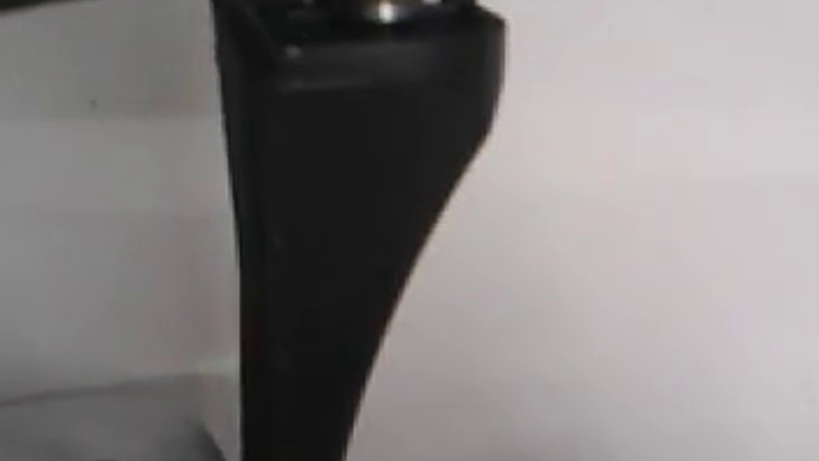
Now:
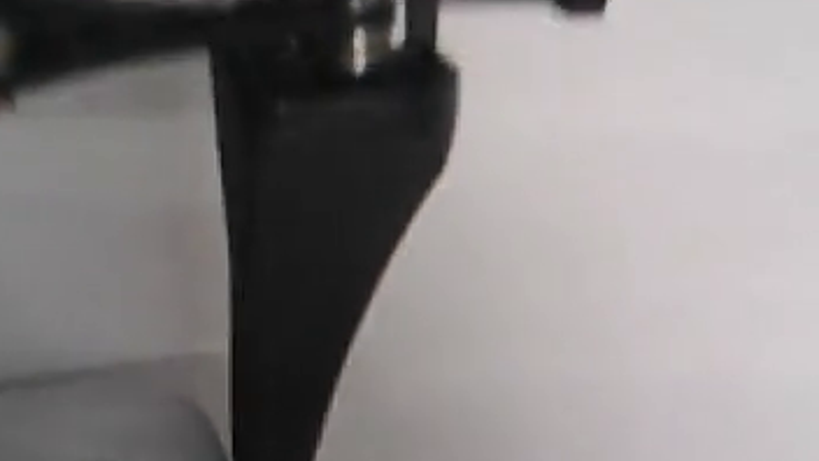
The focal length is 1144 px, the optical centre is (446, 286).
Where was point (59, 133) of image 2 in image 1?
[53, 127]
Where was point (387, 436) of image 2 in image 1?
out of view
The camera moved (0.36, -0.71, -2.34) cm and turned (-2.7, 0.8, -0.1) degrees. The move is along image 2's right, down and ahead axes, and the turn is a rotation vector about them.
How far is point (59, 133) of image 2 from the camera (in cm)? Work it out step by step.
In image 1: (53, 127)
Lens distortion: small
Without the rotation = (53, 127) rotated by (2.7, -0.8, 0.1) degrees = (32, 70)
Disparity in y = 70 − 133 = -63 px
Pixels from centre = 70 − 286 = -216 px
Depth = (focal length × move down − pixels from centre × move ahead) / disparity = (1144 × (-0.71) − (-216) × (-2.34)) / (-63) = (-812.24 − 505.44) / (-63) = -1317.68 / (-63) = 20.9 cm
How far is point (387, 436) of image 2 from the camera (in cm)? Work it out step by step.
In image 1: out of view, so can't triangulate
Estimated depth ≈ 19.8 cm
